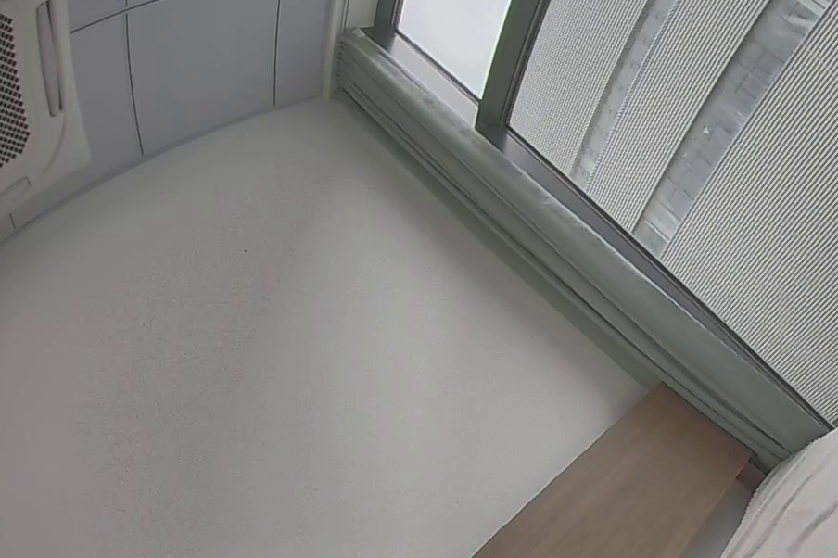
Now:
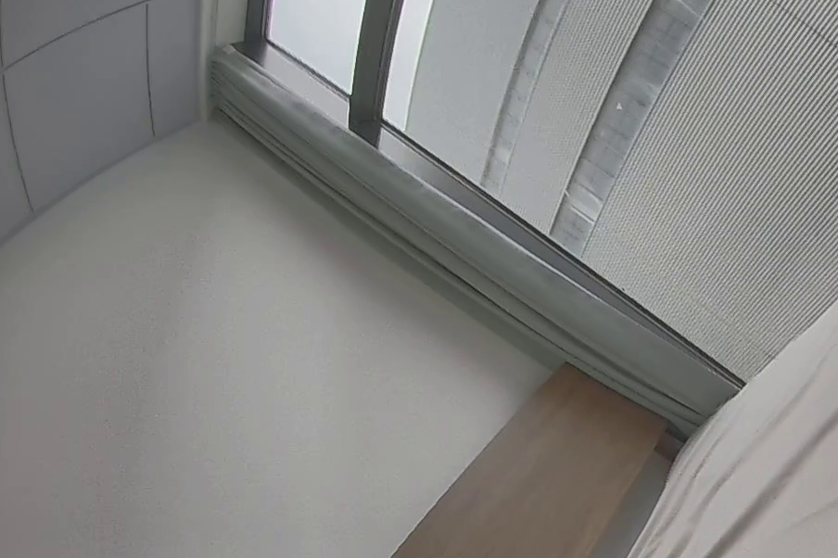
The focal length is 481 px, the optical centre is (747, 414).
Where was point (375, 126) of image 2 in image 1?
[502, 132]
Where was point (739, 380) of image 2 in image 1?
[824, 419]
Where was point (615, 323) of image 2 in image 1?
[718, 352]
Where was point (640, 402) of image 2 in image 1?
[728, 429]
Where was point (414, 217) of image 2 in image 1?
[535, 226]
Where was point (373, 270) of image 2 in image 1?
[484, 269]
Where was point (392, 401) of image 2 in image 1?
[495, 398]
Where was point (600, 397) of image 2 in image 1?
[691, 419]
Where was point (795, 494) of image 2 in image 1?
out of view
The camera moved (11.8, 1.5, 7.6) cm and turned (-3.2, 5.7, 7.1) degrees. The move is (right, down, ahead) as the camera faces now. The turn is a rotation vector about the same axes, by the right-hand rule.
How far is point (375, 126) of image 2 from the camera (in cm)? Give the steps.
In image 1: (502, 132)
Lens distortion: too large to triangulate
Depth by eye: about 123.2 cm
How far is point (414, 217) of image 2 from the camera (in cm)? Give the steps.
In image 1: (535, 226)
Lens distortion: too large to triangulate
Depth by eye: about 119.6 cm
